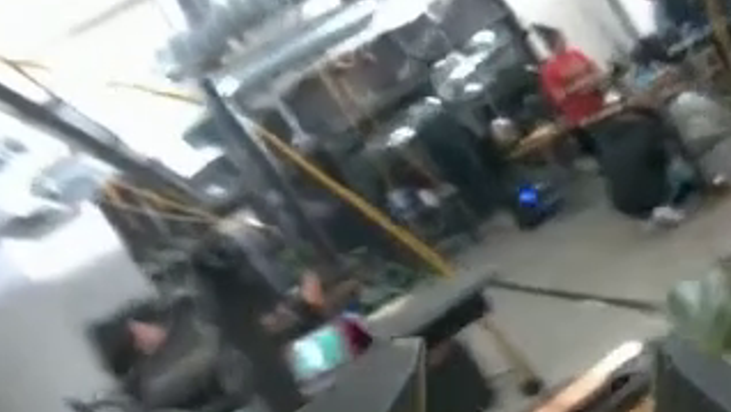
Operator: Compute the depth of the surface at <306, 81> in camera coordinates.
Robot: 5.79 metres.
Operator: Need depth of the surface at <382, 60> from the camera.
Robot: 5.70 metres.
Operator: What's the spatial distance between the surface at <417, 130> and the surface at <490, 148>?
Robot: 0.58 metres.
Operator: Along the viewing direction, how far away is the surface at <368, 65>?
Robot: 5.73 metres.
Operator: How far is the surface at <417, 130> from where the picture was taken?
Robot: 5.75 metres.
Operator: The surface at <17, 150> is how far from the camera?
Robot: 5.14 metres.
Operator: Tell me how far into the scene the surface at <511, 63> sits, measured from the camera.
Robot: 5.52 metres.
